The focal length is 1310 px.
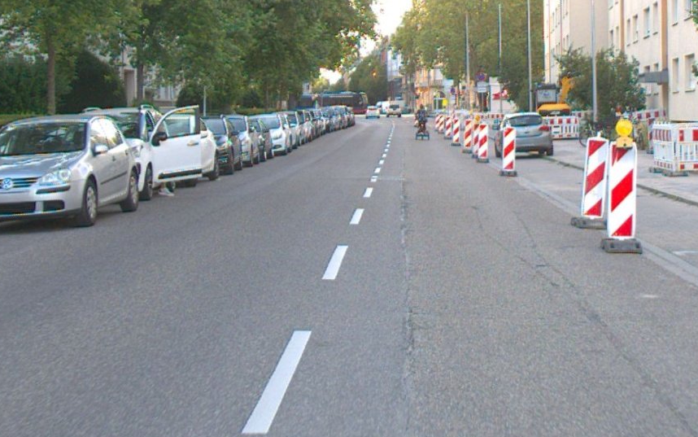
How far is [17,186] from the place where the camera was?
1739 cm

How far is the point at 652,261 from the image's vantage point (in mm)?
13698

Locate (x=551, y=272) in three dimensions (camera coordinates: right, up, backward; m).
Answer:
(1.98, -0.51, -12.85)

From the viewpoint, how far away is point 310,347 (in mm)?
8821

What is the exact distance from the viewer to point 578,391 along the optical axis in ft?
24.4

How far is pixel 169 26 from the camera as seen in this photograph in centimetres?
4765

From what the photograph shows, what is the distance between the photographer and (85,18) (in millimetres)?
38469

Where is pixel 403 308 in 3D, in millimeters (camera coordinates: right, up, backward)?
(441, -682, -10672)

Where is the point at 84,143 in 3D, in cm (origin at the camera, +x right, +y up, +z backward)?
(-367, 100, -1859)

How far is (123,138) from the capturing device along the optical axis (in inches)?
808

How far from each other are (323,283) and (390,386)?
4535 millimetres

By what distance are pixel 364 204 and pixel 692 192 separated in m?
6.01

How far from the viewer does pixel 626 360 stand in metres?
8.41

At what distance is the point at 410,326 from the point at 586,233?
7.81 metres

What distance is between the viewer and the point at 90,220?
17924 mm
